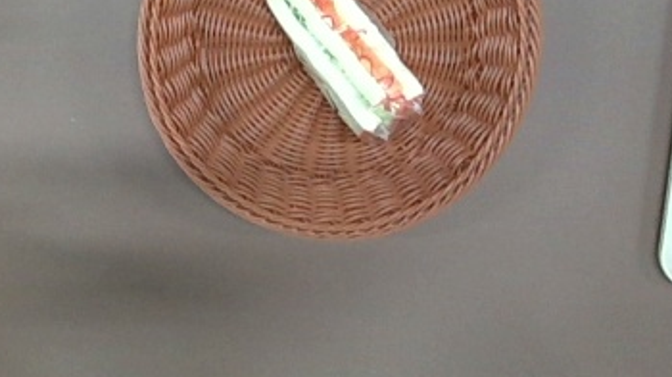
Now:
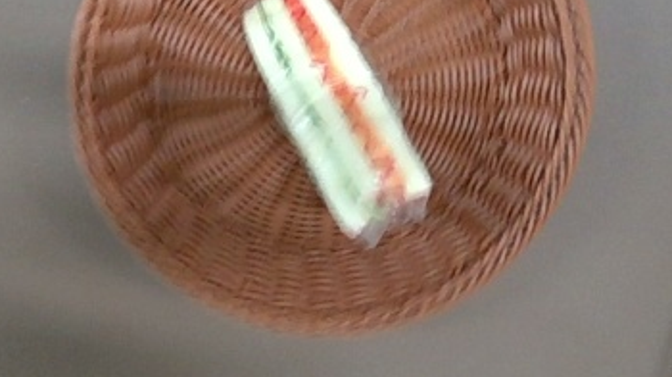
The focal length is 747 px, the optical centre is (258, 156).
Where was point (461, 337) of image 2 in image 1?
[472, 236]
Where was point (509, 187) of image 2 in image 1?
[489, 100]
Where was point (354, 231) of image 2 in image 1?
[369, 131]
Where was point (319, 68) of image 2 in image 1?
[328, 20]
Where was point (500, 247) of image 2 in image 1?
[488, 146]
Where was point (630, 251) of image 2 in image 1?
[598, 145]
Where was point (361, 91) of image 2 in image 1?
[362, 32]
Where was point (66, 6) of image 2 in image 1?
[125, 9]
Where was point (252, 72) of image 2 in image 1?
[276, 37]
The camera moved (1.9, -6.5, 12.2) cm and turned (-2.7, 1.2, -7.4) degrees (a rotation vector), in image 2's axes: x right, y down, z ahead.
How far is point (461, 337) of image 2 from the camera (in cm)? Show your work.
Match in image 1: (472, 236)
Lens distortion: small
Corrected for the turn = (472, 236) rotated by (2.7, -1.2, 7.4) degrees = (445, 226)
Shift in y = 226 - 337 = -111 px
Pixels from centre = 226 - 156 = 70 px
Depth = (focal length * move down - pixels from centre * move ahead) / shift = (747 * (-6.5) - 70 * 12.2) / (-111) = (-4855.5 - 854) / (-111) = -5709.5 / (-111) = 51.4 cm
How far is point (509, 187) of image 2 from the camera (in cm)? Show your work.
Match in image 1: (489, 100)
Lens distortion: small
Corrected for the turn = (489, 100) rotated by (2.7, -1.2, 7.4) degrees = (480, 94)
Shift in y = 94 - 187 = -93 px
Pixels from centre = 94 - 156 = -62 px
Depth = (focal length * move down - pixels from centre * move ahead) / shift = (747 * (-6.5) - (-62) * 12.2) / (-93) = (-4855.5 - (-756.4)) / (-93) = -4099.1 / (-93) = 44.1 cm
